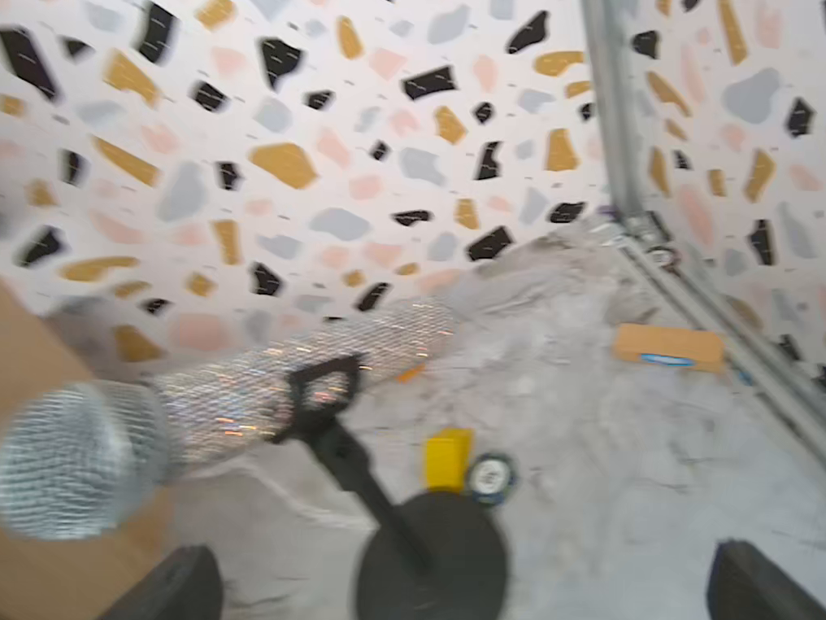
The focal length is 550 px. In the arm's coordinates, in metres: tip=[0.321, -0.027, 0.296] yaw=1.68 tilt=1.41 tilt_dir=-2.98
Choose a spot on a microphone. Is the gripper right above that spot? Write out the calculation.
Microphone: pixel (102, 439)
Spot straight below the gripper: below the image
Gap right in the image ≈ -0.132 m
Gap up in the image ≈ 0.063 m
Image right, in the arm's axes = (cos(yaw), sin(yaw)) = (cos(1.68), sin(1.68)) = (-0.109, 0.994)
Image up, in the arm's axes = (-sin(yaw), cos(yaw)) = (-0.994, -0.109)
Move = gap right × image right + gap up × image up = -0.132 × (-0.109, 0.994) + 0.063 × (-0.994, -0.109) = (-0.048, -0.138) m
Target = tip + move = (0.321, -0.027) + (-0.048, -0.138) = (0.273, -0.165) m
Length of the move = √((-0.048)² + (-0.138)²) = 0.146 m
Lined up (within 0.02 m)? 0.146 ≥ 0.02, so no
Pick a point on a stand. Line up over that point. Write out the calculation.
Stand: pixel (432, 561)
Spot straight below the gripper: below the image
Gap right in the image ≈ -0.112 m
Gap up in the image ≈ 0.139 m
Image right, in the arm's axes = (cos(yaw), sin(yaw)) = (cos(1.68), sin(1.68)) = (-0.109, 0.994)
Image up, in the arm's axes = (-sin(yaw), cos(yaw)) = (-0.994, -0.109)
Move = gap right × image right + gap up × image up = -0.112 × (-0.109, 0.994) + 0.139 × (-0.994, -0.109) = (-0.126, -0.126) m
Target = tip + move = (0.321, -0.027) + (-0.126, -0.126) = (0.195, -0.153) m
Length of the move = √((-0.126)² + (-0.126)²) = 0.178 m
Already lined up (within 0.02 m)? 0.178 ≥ 0.02, so no
